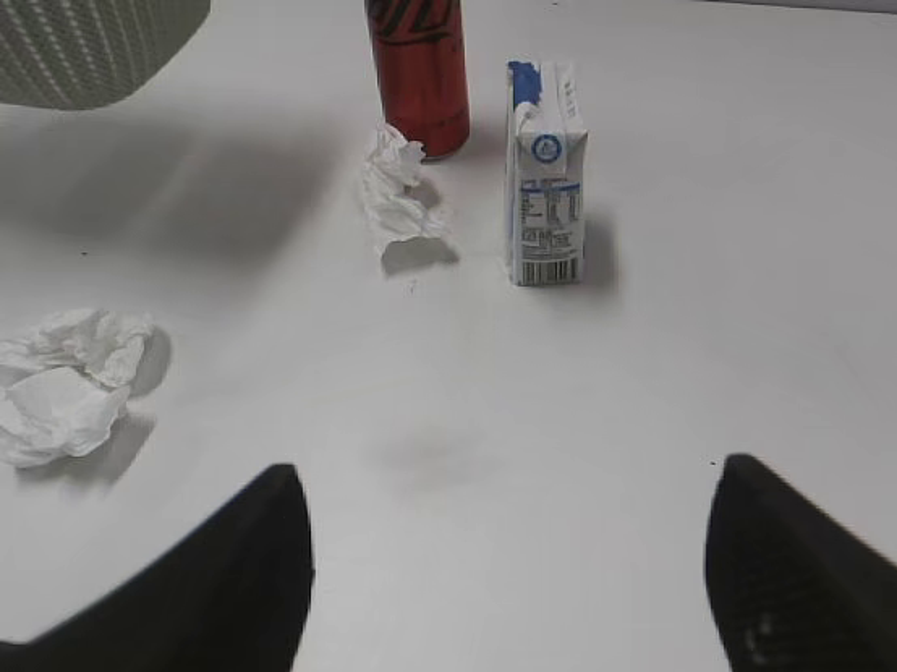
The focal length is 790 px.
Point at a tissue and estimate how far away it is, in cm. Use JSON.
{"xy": [397, 217], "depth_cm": 46.1}
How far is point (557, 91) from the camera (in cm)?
40.4
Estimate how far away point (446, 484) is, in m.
0.380
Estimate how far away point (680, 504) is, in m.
0.372
